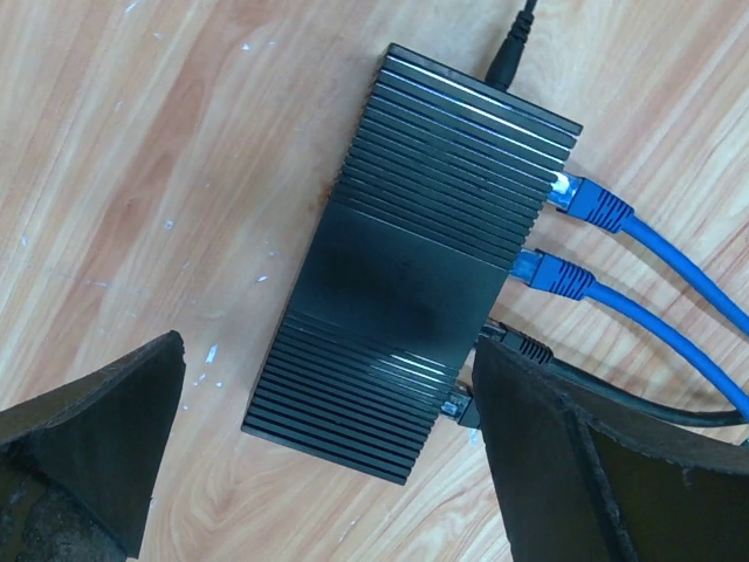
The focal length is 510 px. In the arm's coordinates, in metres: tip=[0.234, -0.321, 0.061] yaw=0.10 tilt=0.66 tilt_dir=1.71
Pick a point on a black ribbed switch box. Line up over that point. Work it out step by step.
Black ribbed switch box: pixel (458, 155)
Spot straight below the gripper: (328, 321)
Gap right in the picture ≈ 0.039 m
Gap up in the picture ≈ 0.055 m
Picture right, in the arm's axes = (cos(yaw), sin(yaw)) = (cos(0.10), sin(0.10)) = (0.995, 0.100)
Picture up, in the arm's axes = (-sin(yaw), cos(yaw)) = (-0.100, 0.995)
Move = gap right * picture right + gap up * picture up = 0.039 * (0.995, 0.100) + 0.055 * (-0.100, 0.995) = (0.033, 0.059) m
New position = tip + move = (0.234, -0.321) + (0.033, 0.059) = (0.267, -0.262) m
Length of the move = sqrt(0.033^2 + 0.059^2) = 0.068 m
Lined up before moving (within 0.02 m)? 0.068 >= 0.02, so no
